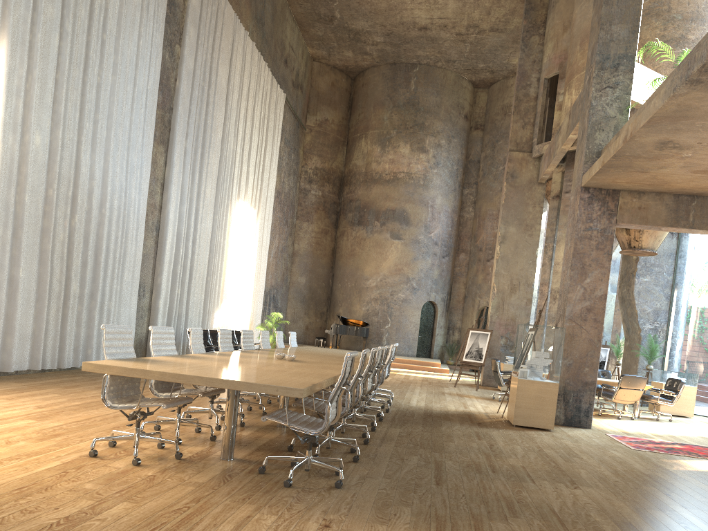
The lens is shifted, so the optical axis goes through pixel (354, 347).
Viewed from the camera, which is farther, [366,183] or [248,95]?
[366,183]

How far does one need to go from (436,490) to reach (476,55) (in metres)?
21.3

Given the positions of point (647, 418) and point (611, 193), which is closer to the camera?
point (611, 193)

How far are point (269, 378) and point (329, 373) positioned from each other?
3.75 feet

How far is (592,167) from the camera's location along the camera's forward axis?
360 inches

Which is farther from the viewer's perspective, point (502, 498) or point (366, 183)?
point (366, 183)

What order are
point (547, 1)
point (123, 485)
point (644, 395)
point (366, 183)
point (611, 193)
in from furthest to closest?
1. point (366, 183)
2. point (547, 1)
3. point (644, 395)
4. point (611, 193)
5. point (123, 485)

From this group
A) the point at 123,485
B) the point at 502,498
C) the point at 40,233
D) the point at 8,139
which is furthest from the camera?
the point at 40,233

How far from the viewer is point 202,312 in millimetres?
15272

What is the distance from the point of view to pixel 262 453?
5419mm

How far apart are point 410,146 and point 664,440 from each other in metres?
16.9

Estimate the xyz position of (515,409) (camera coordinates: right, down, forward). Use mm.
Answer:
(2402, 922, 9039)

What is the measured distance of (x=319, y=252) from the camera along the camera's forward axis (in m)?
24.9

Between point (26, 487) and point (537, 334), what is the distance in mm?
51152

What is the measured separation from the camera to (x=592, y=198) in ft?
31.9

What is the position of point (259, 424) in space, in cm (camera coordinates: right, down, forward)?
(-107, 87, 688)

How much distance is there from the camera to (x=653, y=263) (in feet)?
51.6

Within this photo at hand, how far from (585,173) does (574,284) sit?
174cm

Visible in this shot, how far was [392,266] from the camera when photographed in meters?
23.6

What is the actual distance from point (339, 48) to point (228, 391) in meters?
21.1

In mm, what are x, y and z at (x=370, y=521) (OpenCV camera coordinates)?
(102, 1098, 3833)

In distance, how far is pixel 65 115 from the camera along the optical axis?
9040 mm

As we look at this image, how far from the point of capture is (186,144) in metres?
13.3
